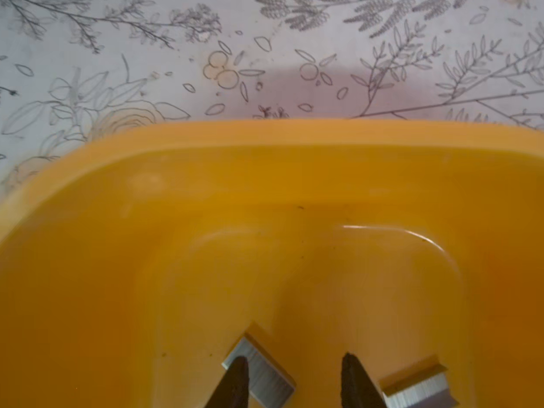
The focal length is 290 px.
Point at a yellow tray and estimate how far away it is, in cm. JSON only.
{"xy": [289, 134], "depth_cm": 6.1}
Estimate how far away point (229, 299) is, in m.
0.115
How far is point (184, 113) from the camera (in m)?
0.129
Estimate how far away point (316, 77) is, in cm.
13.3
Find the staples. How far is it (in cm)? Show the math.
Position in the image: (271, 385)
Opposite edges: (233, 346), (286, 402)
Size in pixels = √((286 - 233)² + (402 - 346)²) = 77 px
Actual size ≈ 2.8 cm
Distance from the camera = focal length × actual size / size in pixels = 290 × 2.8 / 77 = 10.5 cm
